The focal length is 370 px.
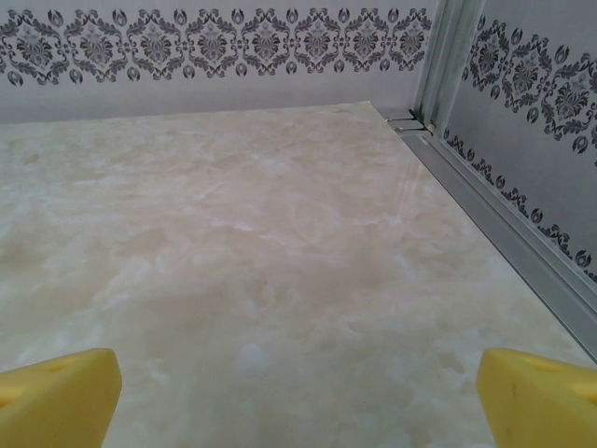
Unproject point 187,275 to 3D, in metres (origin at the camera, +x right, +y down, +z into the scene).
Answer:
(-0.070, 0.030, 0.231)

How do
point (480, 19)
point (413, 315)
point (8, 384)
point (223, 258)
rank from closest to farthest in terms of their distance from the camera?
point (8, 384) → point (413, 315) → point (223, 258) → point (480, 19)

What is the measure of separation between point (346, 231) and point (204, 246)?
0.103m

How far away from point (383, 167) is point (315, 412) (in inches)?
9.13

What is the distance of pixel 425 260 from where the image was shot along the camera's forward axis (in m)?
0.256

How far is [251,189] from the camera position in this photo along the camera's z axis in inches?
11.90

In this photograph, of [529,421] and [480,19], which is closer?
[529,421]

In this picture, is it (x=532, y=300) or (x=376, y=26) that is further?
(x=376, y=26)

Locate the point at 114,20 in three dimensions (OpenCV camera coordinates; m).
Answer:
(-0.184, -0.207, 0.361)

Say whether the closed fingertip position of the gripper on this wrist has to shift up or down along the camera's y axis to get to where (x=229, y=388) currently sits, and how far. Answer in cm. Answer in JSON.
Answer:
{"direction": "down", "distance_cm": 4.4}

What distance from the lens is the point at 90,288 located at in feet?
0.715

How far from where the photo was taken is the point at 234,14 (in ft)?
1.236

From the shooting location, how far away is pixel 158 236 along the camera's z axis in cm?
25.4

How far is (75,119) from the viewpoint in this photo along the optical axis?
40.2 centimetres

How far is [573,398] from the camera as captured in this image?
0.065 meters

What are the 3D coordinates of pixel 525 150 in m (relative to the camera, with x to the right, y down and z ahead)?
(0.218, -0.074, 0.350)

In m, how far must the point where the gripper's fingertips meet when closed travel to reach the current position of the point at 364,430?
0.102

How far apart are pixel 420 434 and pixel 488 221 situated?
0.186 metres

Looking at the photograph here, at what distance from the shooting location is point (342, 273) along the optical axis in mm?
242

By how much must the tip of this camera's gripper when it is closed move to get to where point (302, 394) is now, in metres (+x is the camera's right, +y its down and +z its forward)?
(0.001, 0.047, 0.088)

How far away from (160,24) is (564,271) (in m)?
0.422

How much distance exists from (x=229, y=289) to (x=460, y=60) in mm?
378

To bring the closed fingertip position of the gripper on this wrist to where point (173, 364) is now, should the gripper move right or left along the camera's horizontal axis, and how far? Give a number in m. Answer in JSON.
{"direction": "left", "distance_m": 0.065}

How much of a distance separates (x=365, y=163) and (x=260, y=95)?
16.6cm

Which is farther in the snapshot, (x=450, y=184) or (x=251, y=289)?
(x=450, y=184)

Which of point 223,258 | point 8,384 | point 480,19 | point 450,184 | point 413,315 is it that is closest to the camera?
point 8,384

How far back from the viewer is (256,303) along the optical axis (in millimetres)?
219
